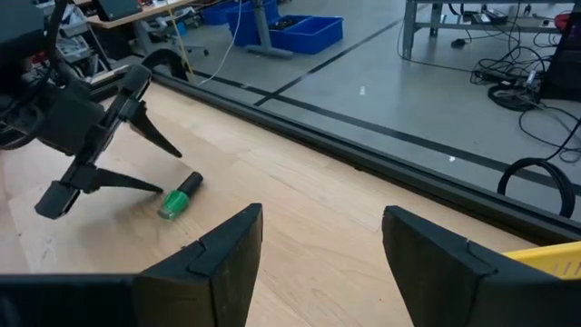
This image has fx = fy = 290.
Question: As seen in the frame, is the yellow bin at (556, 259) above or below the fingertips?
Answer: below

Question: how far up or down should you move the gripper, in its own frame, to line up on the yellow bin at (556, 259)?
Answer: 52 mm down

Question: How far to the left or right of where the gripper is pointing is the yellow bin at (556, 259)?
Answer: 139 mm right

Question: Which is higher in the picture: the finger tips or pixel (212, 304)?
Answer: the finger tips

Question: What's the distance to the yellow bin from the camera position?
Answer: 165 mm

